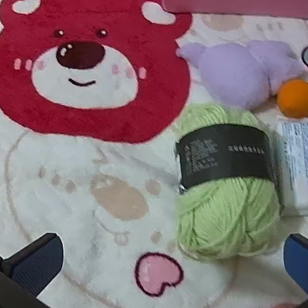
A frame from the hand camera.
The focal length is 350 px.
> From this vantage point, how far off is the green yarn at (227, 186)?
229 mm
> Let me know the length of the green yarn at (227, 186).
111 mm
> What gripper opening do I need for the green yarn at (227, 186)?
72 mm
